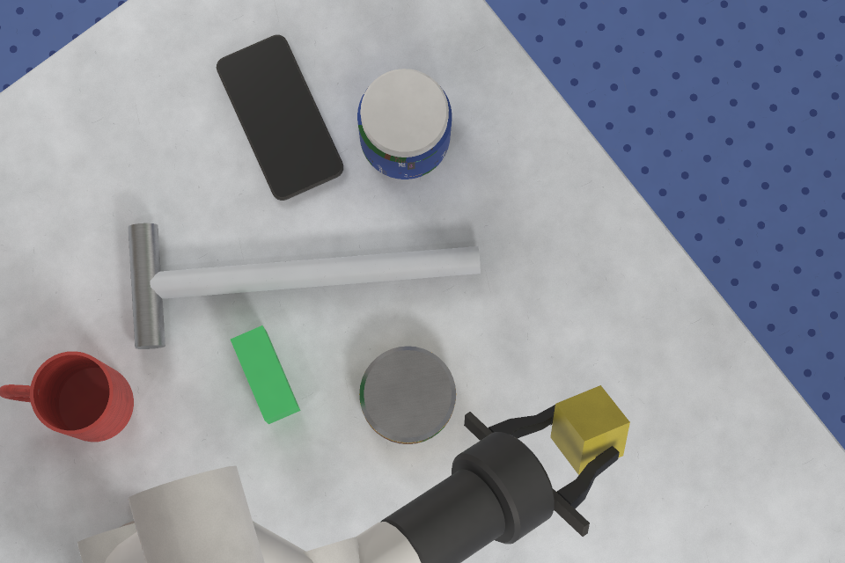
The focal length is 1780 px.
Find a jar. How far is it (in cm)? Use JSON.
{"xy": [404, 124], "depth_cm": 153.2}
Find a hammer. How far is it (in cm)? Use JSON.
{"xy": [268, 276], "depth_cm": 158.3}
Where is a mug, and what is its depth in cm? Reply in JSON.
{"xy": [77, 397], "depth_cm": 158.8}
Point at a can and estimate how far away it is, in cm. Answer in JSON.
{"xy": [407, 395], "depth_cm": 155.9}
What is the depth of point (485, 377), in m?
1.597
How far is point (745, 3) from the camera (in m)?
2.492
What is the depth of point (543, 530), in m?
1.578
